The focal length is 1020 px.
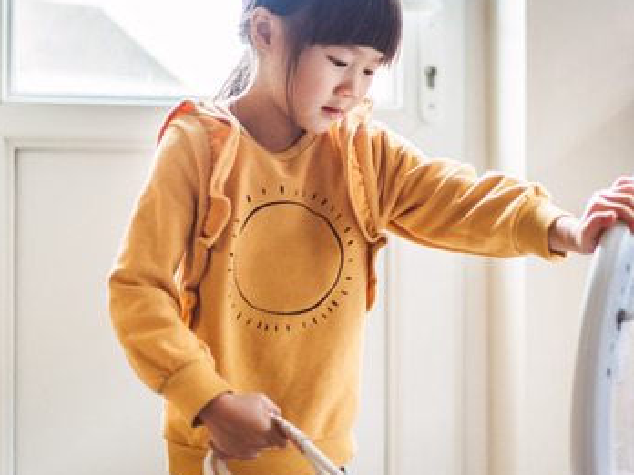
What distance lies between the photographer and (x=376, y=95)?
5.90 feet

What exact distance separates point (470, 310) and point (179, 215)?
843 millimetres

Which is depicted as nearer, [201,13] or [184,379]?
[184,379]

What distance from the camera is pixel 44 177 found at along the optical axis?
1744 mm

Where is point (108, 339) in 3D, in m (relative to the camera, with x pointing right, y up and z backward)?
(-0.34, -0.17, -1.74)

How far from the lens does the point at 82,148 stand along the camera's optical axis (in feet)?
5.72

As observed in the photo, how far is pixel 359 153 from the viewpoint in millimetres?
1189

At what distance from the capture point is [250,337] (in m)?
1.13

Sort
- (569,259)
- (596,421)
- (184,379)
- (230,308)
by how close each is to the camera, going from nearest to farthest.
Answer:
(596,421)
(184,379)
(230,308)
(569,259)

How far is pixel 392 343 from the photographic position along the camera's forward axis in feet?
5.82

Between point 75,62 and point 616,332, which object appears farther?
point 75,62

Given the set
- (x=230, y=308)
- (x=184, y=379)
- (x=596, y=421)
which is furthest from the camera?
(x=230, y=308)

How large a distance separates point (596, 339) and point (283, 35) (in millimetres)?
544

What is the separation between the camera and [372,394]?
179cm

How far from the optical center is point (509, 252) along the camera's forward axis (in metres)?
1.07

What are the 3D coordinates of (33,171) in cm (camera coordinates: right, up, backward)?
(-46, 11, -175)

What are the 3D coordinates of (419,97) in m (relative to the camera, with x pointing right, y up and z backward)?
(0.18, 0.25, -1.78)

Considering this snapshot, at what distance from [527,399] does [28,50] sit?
1013 mm

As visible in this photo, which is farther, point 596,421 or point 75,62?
point 75,62

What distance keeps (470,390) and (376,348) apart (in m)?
0.19

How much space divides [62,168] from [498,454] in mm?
883

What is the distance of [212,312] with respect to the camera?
3.69 ft

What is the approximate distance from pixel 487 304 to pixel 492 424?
0.21m
